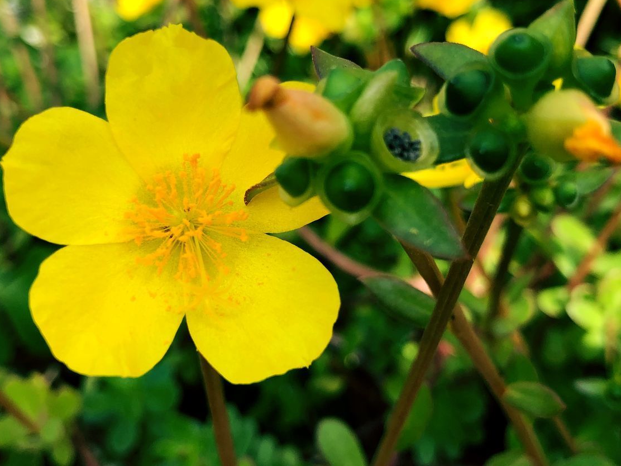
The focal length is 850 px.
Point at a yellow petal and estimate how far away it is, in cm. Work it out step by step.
Pixel: (171, 99)
Endpoints: (161, 29), (181, 165)
Apparent size = sqrt((181 - 161)^2 + (165 - 29)^2) = 137 px
Actual size ≈ 1.1 cm
Depth = focal length * actual size / apparent size = 850 * 1.1 / 137 = 6.8 cm
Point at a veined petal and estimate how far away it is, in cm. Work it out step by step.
Pixel: (106, 309)
Endpoints: (34, 281), (173, 336)
Apparent size = sqrt((173 - 34)^2 + (336 - 281)^2) = 149 px
Actual size ≈ 1.2 cm
Depth = focal length * actual size / apparent size = 850 * 1.2 / 149 = 6.8 cm
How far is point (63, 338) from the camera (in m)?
0.067
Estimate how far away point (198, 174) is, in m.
0.075
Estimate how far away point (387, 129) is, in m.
0.055
